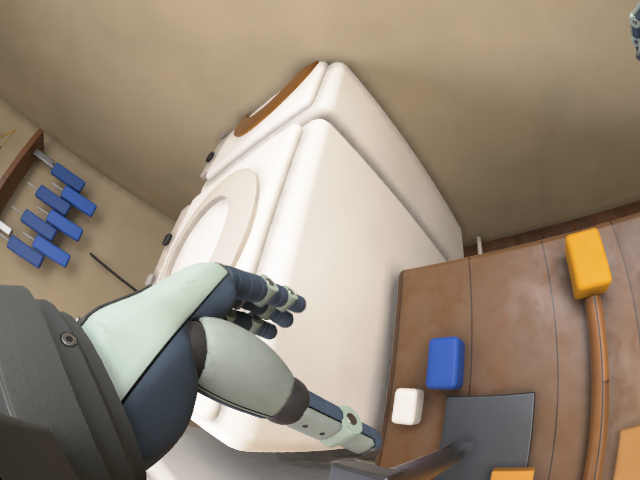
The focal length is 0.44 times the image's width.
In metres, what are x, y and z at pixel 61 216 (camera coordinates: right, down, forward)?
(-1.283, -0.117, 0.981)

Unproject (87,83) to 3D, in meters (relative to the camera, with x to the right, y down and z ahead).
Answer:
(-0.952, -0.641, 0.747)

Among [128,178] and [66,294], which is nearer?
[66,294]

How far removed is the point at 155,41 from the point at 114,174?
0.964m

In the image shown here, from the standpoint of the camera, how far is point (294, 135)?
1.629ft

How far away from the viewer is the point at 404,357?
45.4cm

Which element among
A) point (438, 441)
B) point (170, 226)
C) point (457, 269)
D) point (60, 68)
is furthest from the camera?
point (170, 226)

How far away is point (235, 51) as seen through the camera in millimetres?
663

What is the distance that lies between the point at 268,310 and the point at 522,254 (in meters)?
0.433

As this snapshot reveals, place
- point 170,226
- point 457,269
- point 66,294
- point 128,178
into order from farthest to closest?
point 170,226, point 128,178, point 66,294, point 457,269

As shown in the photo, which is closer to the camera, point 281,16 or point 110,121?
point 281,16

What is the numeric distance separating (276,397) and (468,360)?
412 millimetres

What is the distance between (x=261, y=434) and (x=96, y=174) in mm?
1715

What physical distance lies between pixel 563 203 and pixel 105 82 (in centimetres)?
192.9

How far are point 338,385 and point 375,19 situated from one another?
2.552 ft

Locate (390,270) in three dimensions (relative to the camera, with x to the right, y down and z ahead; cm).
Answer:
(14.5, 6.3, 56.6)

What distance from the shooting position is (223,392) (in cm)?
6.9

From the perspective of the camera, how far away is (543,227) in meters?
1.034

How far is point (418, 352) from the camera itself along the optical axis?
44.1 centimetres

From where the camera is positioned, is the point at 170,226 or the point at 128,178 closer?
the point at 128,178

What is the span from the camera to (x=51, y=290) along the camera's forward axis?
96.9 cm

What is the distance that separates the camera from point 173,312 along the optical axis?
6.8 cm

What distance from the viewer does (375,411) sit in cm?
42.9
